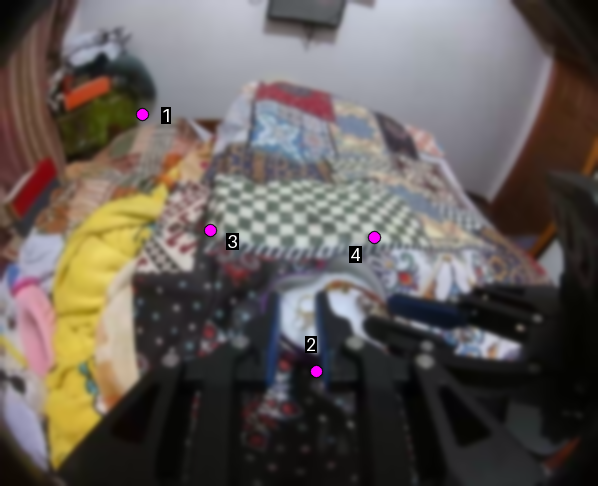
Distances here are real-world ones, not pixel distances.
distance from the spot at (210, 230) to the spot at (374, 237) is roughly 17cm
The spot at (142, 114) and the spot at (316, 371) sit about 178cm from each other.
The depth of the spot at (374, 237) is 23cm.
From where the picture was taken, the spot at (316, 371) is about 15cm away.
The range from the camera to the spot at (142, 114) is 114cm.
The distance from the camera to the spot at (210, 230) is 21cm.
